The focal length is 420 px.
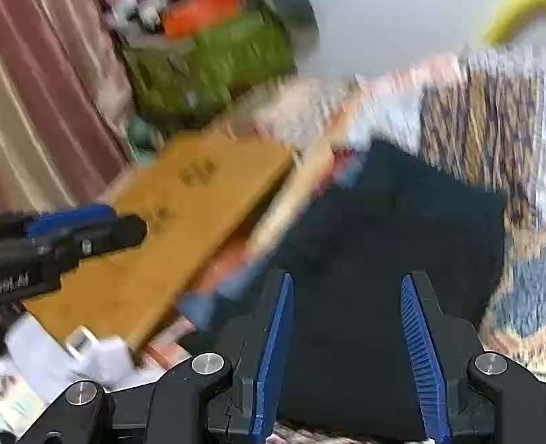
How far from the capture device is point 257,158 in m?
0.774

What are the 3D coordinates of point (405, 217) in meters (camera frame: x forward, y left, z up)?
(0.450, -0.146, 0.004)

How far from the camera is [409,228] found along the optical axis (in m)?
0.442

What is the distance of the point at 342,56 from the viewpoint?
1592mm

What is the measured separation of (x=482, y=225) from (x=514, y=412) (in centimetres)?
40.8

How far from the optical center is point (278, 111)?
951mm

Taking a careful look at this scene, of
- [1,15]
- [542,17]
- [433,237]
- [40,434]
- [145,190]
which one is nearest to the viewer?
[40,434]

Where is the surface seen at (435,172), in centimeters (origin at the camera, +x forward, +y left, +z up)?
(46.2, -18.8, 5.6)

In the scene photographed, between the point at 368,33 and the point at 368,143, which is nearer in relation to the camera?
the point at 368,143

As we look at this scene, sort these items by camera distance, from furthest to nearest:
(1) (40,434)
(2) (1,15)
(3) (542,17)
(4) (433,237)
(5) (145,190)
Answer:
(2) (1,15) → (3) (542,17) → (5) (145,190) → (4) (433,237) → (1) (40,434)

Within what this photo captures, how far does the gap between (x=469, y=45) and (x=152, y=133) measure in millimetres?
1321

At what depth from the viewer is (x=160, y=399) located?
7.6cm

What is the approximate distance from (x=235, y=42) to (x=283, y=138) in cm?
73.7

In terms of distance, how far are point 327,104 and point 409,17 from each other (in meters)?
0.707

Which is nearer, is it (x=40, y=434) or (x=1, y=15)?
(x=40, y=434)

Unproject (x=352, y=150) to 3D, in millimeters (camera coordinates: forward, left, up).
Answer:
(580, -111, 100)

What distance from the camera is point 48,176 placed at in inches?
57.24

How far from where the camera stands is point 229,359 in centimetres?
8.8

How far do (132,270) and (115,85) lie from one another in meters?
1.259

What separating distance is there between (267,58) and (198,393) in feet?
5.209

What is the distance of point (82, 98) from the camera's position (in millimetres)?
1504

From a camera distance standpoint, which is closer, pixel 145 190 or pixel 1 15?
pixel 145 190

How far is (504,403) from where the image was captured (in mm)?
64
